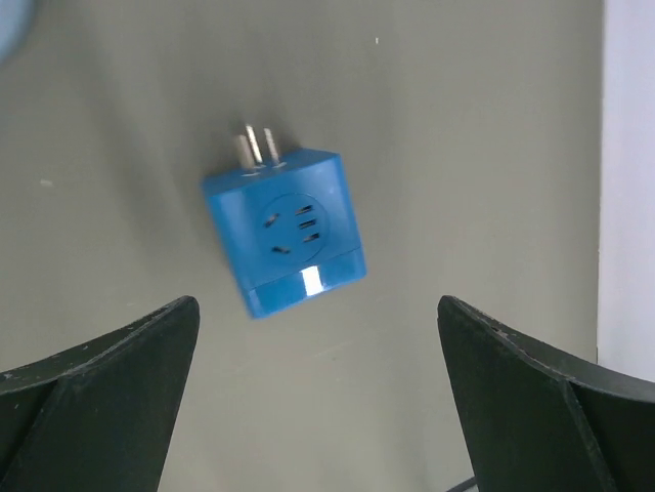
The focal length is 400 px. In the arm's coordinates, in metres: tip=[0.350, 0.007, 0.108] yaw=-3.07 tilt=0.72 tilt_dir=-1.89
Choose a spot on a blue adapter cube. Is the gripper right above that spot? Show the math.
Blue adapter cube: at (292, 231)
Going straight down, the gripper lands at: (296, 280)
Offset right in the picture ≈ -0.001 m
Offset up in the picture ≈ 0.022 m
Picture right, in the arm's axes = (cos(yaw), sin(yaw)) = (cos(-3.07), sin(-3.07)) = (-0.997, -0.072)
Picture up, in the arm's axes = (-sin(yaw), cos(yaw)) = (0.072, -0.997)
Move = offset right * picture right + offset up * picture up = -0.001 * (-0.997, -0.072) + 0.022 * (0.072, -0.997) = (0.003, -0.022) m
New position = tip + move = (0.350, 0.007) + (0.003, -0.022) = (0.353, -0.015) m
Length of the move = sqrt(0.003^2 + (-0.022)^2) = 0.022 m
Lined up (within 0.02 m)? 0.022 >= 0.02, so no
